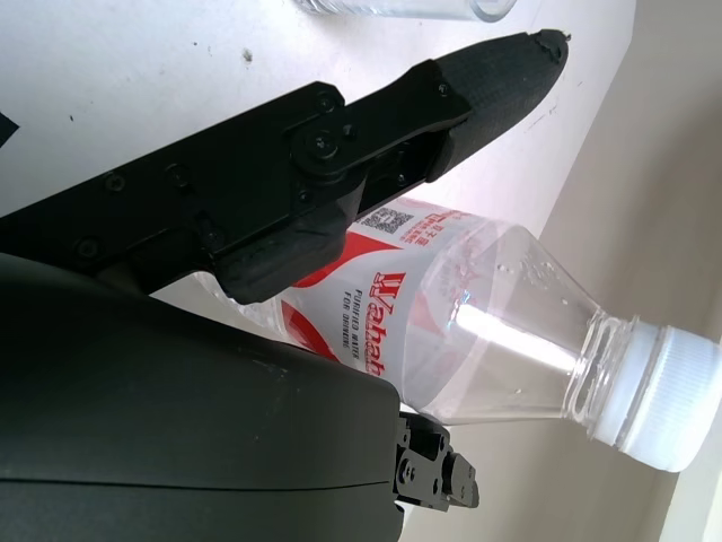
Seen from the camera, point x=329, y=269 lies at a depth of 123 millimetres.
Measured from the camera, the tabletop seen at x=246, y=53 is 172 millimetres away.
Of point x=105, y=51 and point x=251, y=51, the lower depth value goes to point x=105, y=51.
